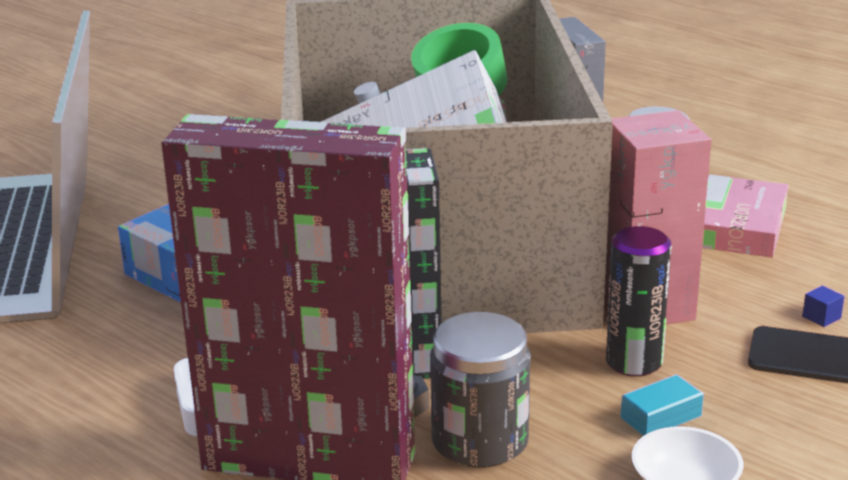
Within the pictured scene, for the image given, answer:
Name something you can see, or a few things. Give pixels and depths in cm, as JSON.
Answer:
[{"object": "jar", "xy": [480, 389], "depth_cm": 108.0}, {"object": "block", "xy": [823, 306], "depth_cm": 130.0}]

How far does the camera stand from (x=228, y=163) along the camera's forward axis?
0.985m

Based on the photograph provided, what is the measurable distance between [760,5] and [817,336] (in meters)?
1.041

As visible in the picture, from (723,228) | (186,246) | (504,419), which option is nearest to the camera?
(186,246)

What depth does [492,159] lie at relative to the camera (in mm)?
1221

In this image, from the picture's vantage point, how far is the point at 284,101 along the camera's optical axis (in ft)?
4.174

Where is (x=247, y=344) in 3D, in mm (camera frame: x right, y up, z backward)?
(-139, -83, -1058)

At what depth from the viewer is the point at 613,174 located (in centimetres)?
128.4

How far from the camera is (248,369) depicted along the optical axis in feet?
3.507

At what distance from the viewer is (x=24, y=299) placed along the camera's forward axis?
1366 mm

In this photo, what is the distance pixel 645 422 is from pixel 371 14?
63.4 centimetres

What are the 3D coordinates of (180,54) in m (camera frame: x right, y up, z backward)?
(-0.371, 0.283, -2.040)

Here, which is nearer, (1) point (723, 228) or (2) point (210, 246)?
(2) point (210, 246)

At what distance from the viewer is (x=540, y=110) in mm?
1574

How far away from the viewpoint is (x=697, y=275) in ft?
4.267

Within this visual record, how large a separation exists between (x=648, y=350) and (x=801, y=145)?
586 mm

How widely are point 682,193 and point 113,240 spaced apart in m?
0.643

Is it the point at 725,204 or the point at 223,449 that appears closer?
the point at 223,449
